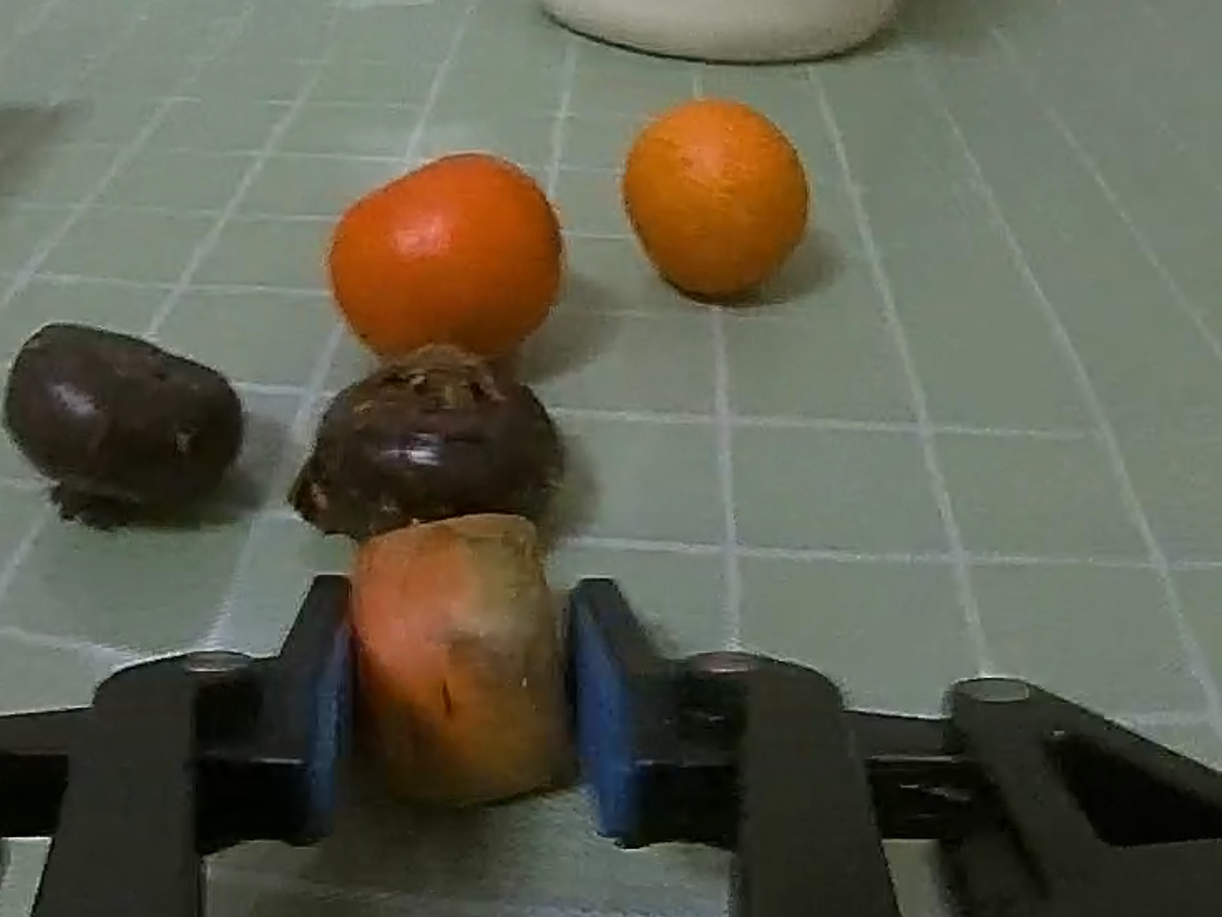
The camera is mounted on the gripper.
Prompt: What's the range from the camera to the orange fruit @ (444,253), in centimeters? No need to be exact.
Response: That's 20 cm.

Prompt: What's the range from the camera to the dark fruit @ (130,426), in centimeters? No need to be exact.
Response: That's 18 cm.

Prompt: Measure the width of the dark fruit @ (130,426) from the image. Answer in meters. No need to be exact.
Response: Probably around 0.04 m.

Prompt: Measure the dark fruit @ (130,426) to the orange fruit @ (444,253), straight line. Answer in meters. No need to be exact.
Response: They're about 0.06 m apart.

